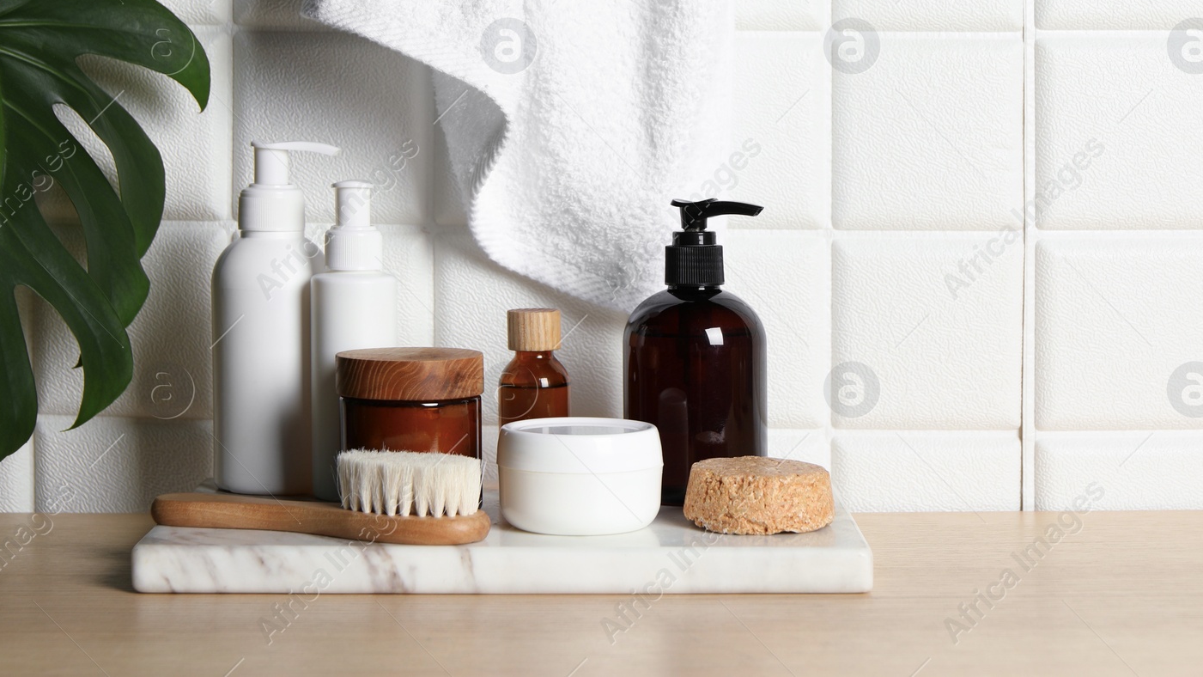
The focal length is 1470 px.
Please report the distance between the lens and the wooden body brush at x=364, y=505.
27.5 in.
Please report the distance between the lens and the point at x=653, y=103.
32.2 in.
Please report the distance between the lens and the white cream jar at x=580, y=475.
27.7 in.
Please report the distance between the lens and the brown glass soap dispenser at x=698, y=354.
30.3 in.
Please report the distance between the lens and the white marble tray at x=507, y=562.
26.8 in.
Please report the distance between the lens and the point at x=1118, y=448.
33.5 in.
